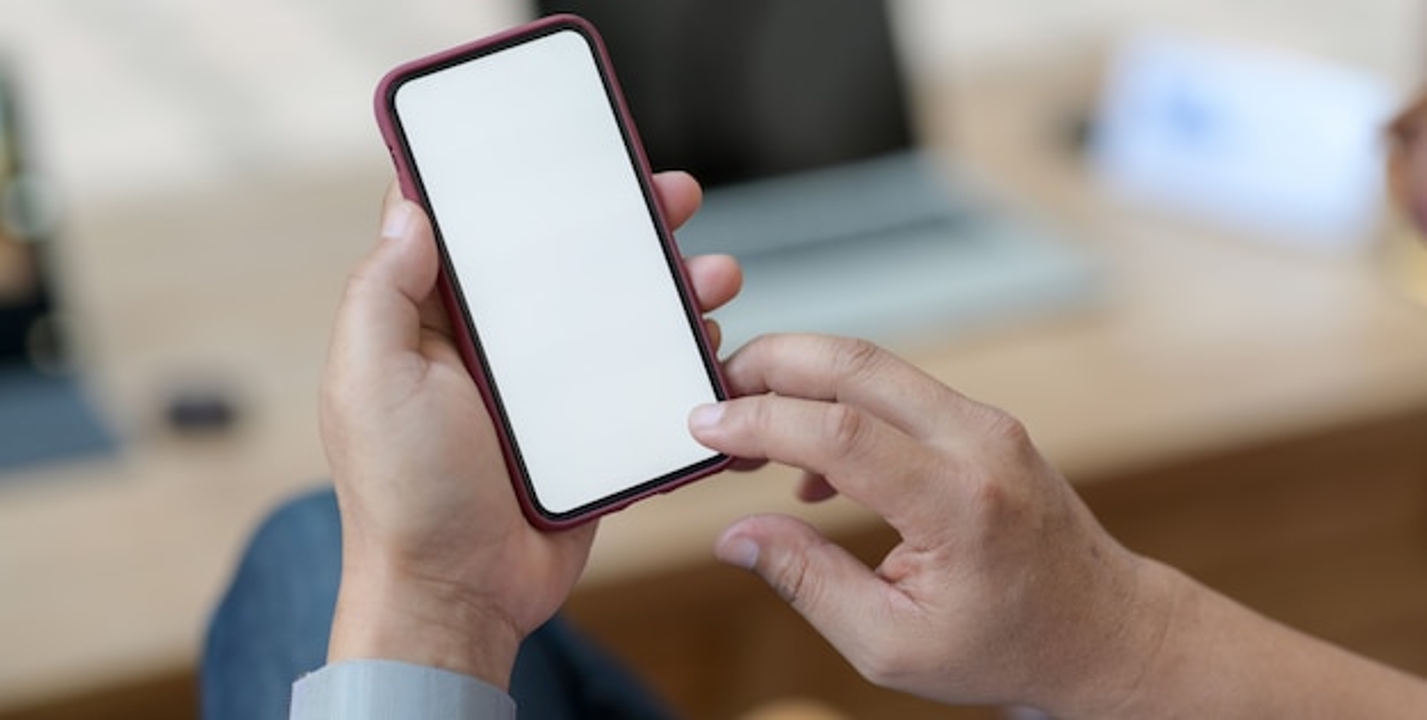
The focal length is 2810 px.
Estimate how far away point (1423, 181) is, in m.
1.00
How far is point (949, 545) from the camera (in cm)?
77.9
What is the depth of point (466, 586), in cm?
79.4
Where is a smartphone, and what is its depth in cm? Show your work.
Pixel: (555, 267)
Edges: (482, 44), (632, 500)
Size in the image = √((632 - 482)² + (500 - 44)²) = 480 px
Actual size ≈ 14.5 cm
Depth = focal length × actual size / size in the image = 2810 × 14.5 / 480 = 84.9 cm
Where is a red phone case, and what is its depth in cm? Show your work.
Pixel: (454, 301)
Edges: (477, 42), (614, 511)
Size in the image = √((614 - 477)² + (511 - 42)²) = 489 px
Actual size ≈ 14.4 cm
Depth = focal length × actual size / size in the image = 2810 × 14.4 / 489 = 82.7 cm
